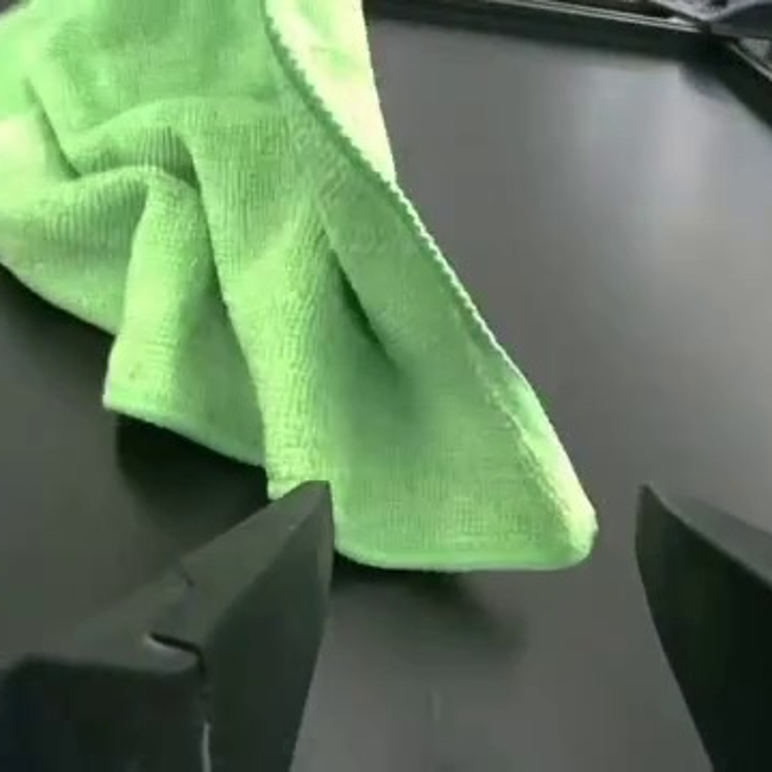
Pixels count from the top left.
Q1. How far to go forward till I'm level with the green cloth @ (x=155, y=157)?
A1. 0.113 m.

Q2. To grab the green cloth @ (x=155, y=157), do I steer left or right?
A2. Left.

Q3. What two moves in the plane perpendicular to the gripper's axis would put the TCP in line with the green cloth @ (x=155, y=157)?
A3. Left by 0.087 m and up by 0.048 m.

